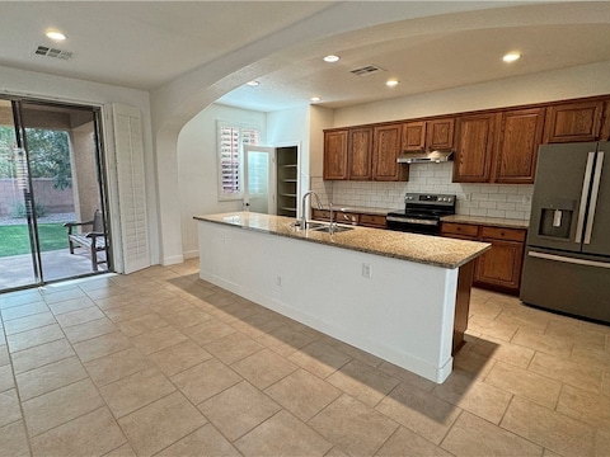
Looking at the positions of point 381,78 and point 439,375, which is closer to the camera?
point 439,375

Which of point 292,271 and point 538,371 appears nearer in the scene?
point 538,371

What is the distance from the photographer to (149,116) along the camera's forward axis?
4.68m

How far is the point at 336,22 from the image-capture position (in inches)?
90.9

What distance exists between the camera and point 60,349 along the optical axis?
254 cm

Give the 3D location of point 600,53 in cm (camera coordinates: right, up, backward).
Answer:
(288, 172, -342)

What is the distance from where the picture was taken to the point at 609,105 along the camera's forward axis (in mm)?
3507

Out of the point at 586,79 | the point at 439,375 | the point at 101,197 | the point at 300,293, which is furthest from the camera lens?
the point at 101,197

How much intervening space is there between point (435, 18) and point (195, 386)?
281cm

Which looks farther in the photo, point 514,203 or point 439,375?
point 514,203

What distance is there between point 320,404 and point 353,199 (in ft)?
13.8

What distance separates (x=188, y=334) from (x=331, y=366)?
4.29 ft

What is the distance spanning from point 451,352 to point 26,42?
449 centimetres

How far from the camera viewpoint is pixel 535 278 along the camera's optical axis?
3.67 meters

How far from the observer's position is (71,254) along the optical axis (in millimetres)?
5365

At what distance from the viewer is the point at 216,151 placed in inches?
221

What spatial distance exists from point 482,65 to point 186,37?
309 centimetres

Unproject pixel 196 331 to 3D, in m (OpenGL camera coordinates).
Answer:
(-1.01, -0.95, -2.92)

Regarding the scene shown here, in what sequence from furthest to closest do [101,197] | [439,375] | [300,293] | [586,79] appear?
[101,197], [586,79], [300,293], [439,375]

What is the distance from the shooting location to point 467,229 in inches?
166

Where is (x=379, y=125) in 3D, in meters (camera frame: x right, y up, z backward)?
(1.13, 1.60, -5.14)

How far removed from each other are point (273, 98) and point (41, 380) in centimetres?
448

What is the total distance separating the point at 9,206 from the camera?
4.18 m
